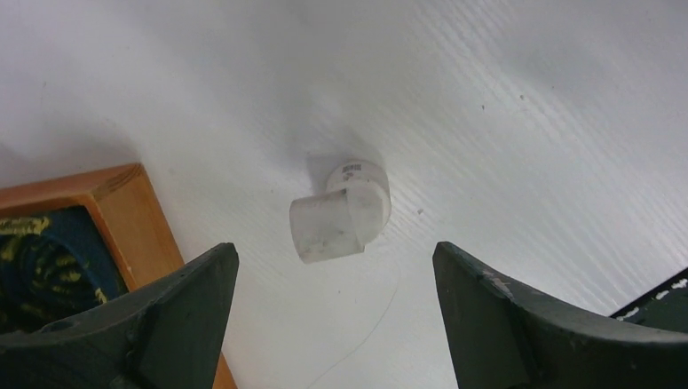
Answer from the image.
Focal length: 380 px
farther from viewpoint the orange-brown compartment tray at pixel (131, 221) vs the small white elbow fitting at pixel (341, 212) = orange-brown compartment tray
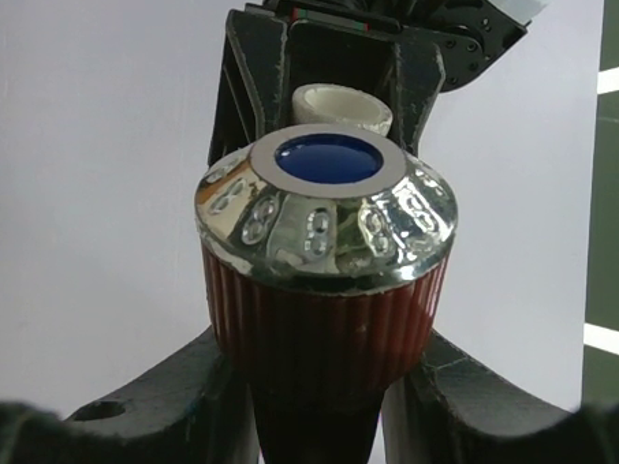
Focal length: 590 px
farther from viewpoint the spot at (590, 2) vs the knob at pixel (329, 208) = spot at (590, 2)
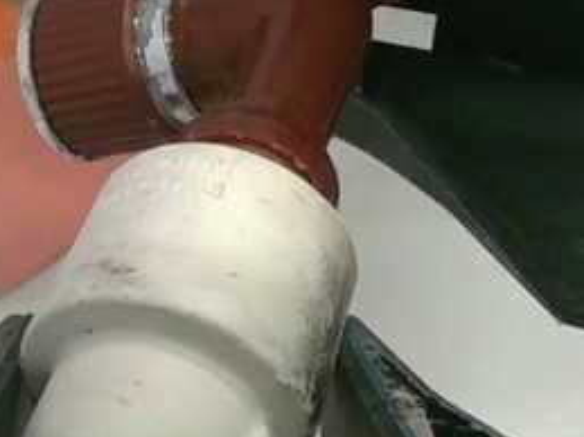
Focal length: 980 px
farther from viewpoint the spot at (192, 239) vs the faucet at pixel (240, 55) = faucet at pixel (240, 55)
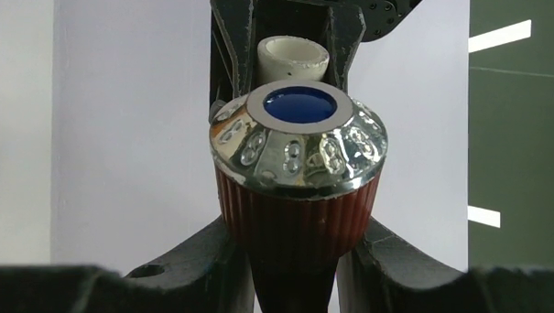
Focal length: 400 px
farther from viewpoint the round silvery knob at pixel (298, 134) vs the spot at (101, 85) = spot at (101, 85)
